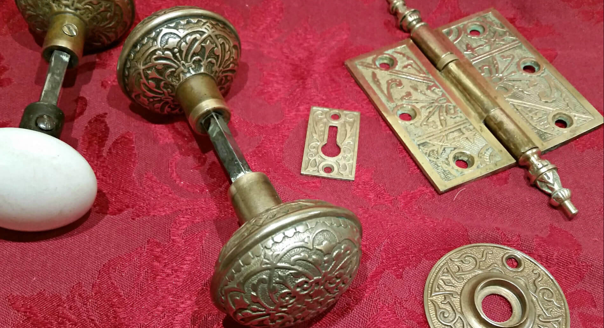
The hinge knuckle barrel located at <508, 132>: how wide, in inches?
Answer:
0.4in
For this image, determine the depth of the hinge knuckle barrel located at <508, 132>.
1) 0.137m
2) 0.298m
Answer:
2
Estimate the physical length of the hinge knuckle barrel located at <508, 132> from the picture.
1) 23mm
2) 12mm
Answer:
1
